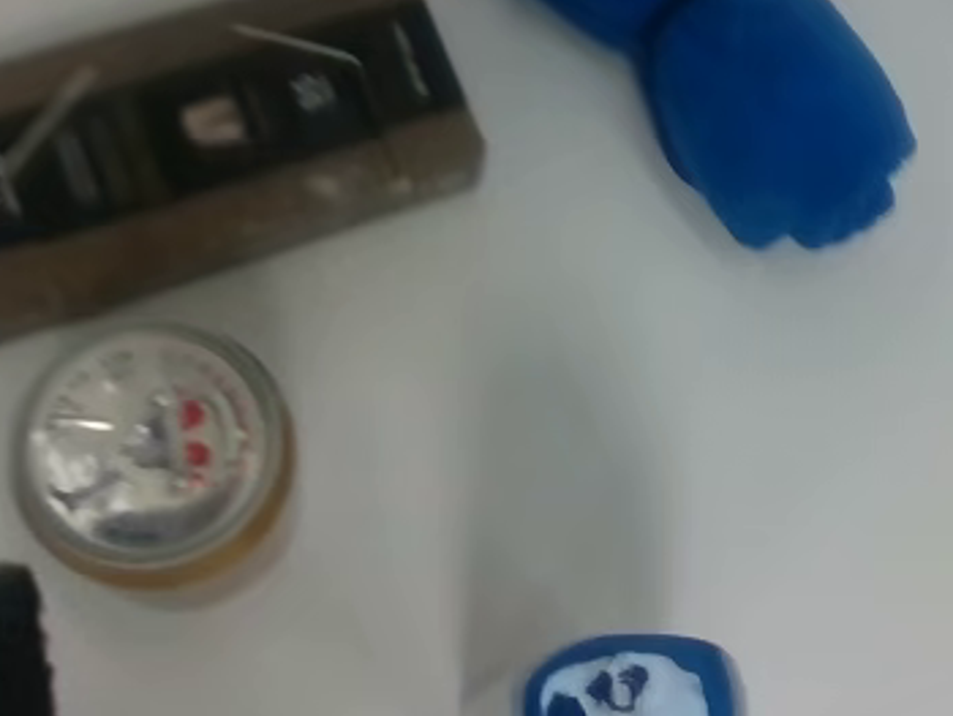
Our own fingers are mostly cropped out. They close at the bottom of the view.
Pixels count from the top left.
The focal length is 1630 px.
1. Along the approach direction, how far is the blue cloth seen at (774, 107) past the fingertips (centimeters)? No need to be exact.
Approximately 37 cm.
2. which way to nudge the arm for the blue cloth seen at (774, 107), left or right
Right.
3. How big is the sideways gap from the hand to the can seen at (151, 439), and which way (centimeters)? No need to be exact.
Roughly 13 cm to the left.
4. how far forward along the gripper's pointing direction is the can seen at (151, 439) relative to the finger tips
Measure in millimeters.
Close to 250 mm.
